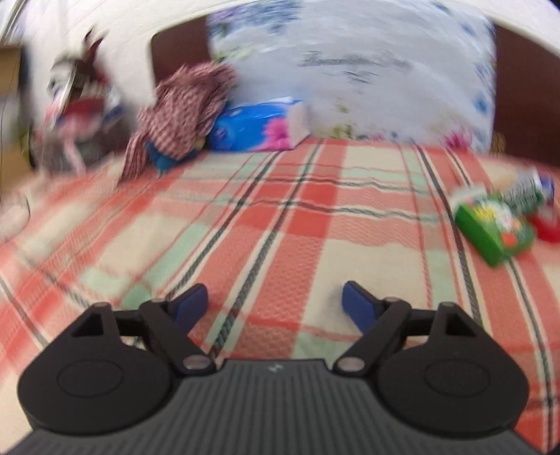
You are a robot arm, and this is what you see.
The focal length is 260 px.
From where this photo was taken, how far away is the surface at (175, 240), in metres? 0.212 m
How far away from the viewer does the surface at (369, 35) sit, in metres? 0.294 m
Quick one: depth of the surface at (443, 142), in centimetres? 34.6 cm
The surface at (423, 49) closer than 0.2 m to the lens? no
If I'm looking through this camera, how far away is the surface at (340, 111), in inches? 15.0 in
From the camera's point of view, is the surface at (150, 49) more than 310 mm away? yes
